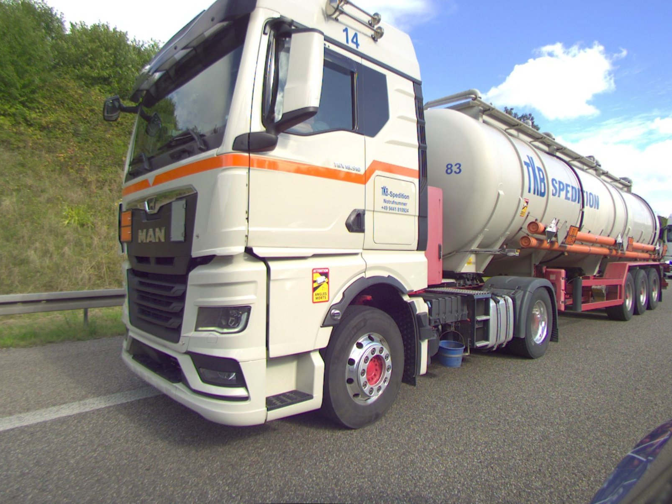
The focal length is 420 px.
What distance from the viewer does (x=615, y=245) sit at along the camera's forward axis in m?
9.04

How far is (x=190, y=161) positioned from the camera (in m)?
3.12

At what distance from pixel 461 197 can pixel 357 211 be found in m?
2.65

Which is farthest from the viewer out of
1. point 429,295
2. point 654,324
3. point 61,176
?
point 61,176

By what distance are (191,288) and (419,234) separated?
215 cm

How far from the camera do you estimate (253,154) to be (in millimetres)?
2782

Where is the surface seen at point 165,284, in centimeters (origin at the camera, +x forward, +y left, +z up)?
(356, 150, -27)

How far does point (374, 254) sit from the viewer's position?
11.9 feet

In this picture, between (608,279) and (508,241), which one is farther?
(608,279)

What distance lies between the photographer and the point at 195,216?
3070mm

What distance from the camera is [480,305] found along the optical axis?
5.28 m

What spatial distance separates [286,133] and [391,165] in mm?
1186

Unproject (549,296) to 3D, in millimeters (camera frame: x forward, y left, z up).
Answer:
(6240, -3062, -611)

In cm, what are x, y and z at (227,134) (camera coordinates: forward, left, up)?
(293, 78, 81)

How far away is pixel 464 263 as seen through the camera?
19.8 feet

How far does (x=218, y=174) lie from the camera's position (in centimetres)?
287

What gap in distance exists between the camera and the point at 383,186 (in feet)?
12.0

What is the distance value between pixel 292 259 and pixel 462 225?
11.0 ft

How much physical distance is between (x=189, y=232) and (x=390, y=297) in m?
2.15

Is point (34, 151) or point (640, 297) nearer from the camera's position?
point (640, 297)

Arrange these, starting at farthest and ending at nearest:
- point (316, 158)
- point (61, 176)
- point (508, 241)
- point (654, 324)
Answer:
point (61, 176)
point (654, 324)
point (508, 241)
point (316, 158)

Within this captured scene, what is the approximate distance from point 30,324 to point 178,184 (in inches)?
290

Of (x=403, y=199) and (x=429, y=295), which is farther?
(x=429, y=295)
